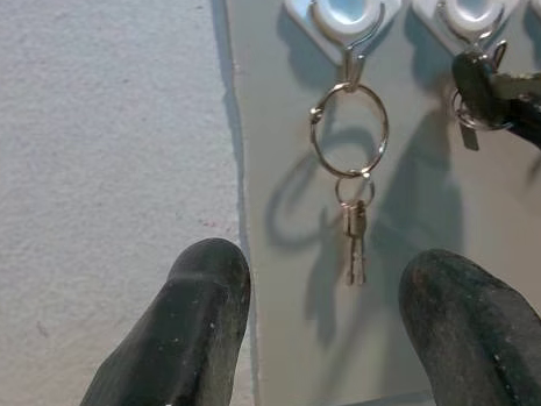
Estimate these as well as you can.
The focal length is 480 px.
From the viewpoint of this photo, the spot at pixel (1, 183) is 20 cm away.
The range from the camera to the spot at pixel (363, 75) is 21 cm.
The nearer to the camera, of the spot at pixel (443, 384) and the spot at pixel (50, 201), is the spot at pixel (443, 384).
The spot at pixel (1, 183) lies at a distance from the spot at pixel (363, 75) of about 16 cm.
